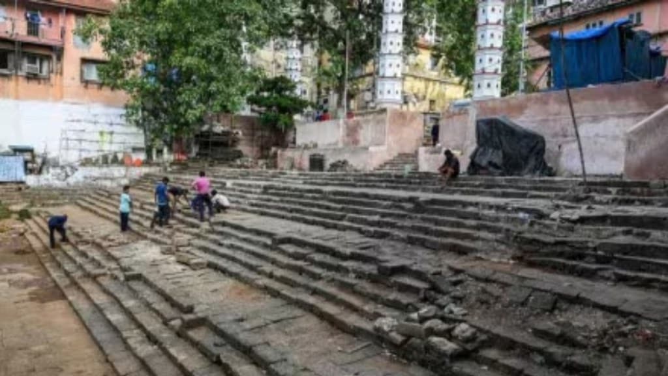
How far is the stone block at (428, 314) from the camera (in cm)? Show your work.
Endpoints: (418, 316), (437, 309)
True size ≈ 22.0 cm
Size in pixels = √((437 - 418)² + (316 - 309)²) = 20 px
Focal length ≈ 520 px
Depth = focal length · true size / size in pixels = 520 · 22.0 / 20 = 572.0 cm
